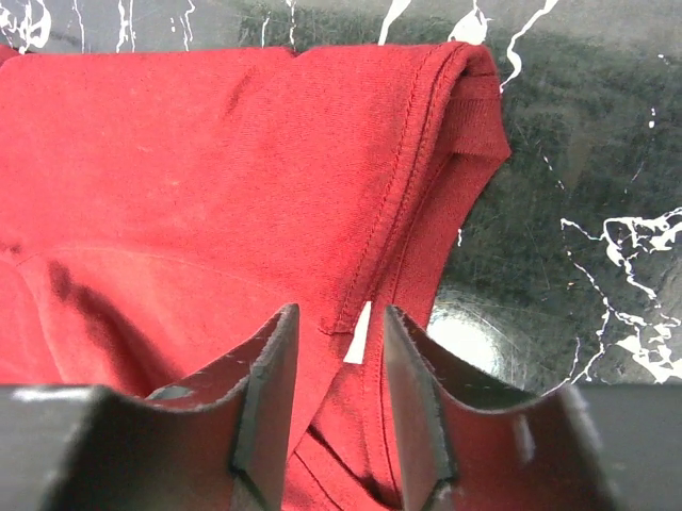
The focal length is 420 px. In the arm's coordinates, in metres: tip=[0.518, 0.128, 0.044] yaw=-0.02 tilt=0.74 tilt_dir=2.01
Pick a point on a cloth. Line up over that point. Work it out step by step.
Cloth: at (188, 194)
Where the gripper would land: (357, 300)
Error right in the image ≈ -0.086 m
Error up in the image ≈ 0.040 m
Image right, in the arm's axes = (cos(yaw), sin(yaw)) = (cos(-0.02), sin(-0.02)) = (1.000, -0.020)
Image up, in the arm's axes = (-sin(yaw), cos(yaw)) = (0.020, 1.000)
Move = error right × image right + error up × image up = -0.086 × (1.000, -0.020) + 0.040 × (0.020, 1.000) = (-0.085, 0.042) m
Goal = tip + move = (0.518, 0.128) + (-0.085, 0.042) = (0.433, 0.170) m
Length of the move = √((-0.085)² + 0.042²) = 0.095 m
Lined up before the move (within 0.02 m)? 0.095 ≥ 0.02, so no
